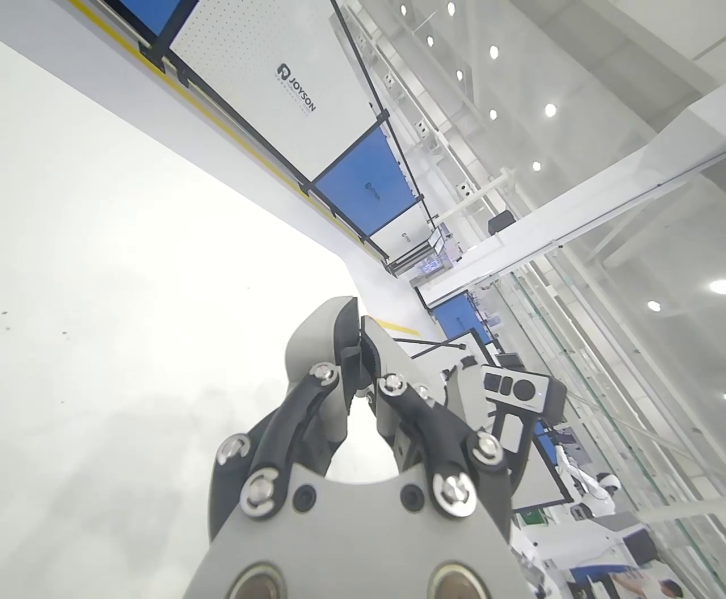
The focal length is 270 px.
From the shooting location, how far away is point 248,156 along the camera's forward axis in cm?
175.0

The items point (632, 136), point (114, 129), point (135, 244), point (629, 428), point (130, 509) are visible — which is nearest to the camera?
point (130, 509)

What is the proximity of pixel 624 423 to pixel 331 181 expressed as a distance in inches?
214.87

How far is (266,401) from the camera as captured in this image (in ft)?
0.99

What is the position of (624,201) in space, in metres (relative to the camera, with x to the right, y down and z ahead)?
(2.377, -1.006, 2.206)

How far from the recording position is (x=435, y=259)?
3.77 m

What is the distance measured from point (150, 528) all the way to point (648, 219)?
4.42 m

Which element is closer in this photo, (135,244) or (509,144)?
(135,244)

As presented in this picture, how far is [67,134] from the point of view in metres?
0.24

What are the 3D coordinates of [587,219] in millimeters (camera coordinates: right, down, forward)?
(2202, -899, 2404)

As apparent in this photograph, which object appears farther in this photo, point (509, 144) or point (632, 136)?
point (509, 144)

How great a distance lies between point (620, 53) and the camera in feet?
6.86

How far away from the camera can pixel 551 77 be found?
9.432ft

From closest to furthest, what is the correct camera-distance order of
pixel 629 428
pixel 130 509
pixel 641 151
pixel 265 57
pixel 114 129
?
pixel 130 509, pixel 114 129, pixel 265 57, pixel 641 151, pixel 629 428

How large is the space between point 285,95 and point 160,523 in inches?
84.64

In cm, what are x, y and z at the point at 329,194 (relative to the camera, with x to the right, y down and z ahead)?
(-24.8, -112.7, 242.2)

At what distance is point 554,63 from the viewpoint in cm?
274.2

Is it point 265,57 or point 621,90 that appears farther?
point 621,90

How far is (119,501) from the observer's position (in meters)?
0.16

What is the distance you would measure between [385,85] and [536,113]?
2.91m

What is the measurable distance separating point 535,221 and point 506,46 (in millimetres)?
2501

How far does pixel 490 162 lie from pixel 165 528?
5737 millimetres

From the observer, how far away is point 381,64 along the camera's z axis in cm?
479.5
